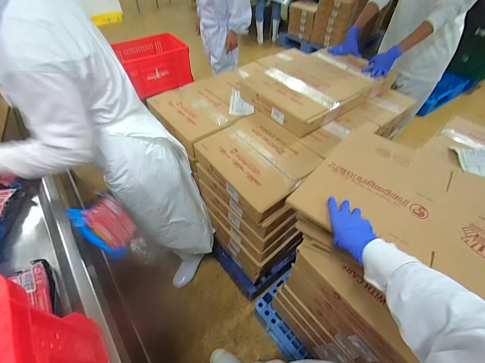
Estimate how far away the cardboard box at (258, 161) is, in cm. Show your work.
Opposite edges: (203, 138), (275, 210)
Actual span ≈ 39.3 cm
Apparent span = √((275 − 203)² + (210 − 138)²) = 102 px
Focal length ≈ 250 px
Distance from the camera = focal length × actual span ÷ apparent span = 250 × 39.3 ÷ 102 = 96.3 cm
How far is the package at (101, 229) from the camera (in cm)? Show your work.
Opposite edges: (76, 208), (121, 257)
Actual span ≈ 19.2 cm
Apparent span = √((121 − 76)² + (257 − 208)²) = 67 px
Distance from the camera = focal length × actual span ÷ apparent span = 250 × 19.2 ÷ 67 = 71.6 cm
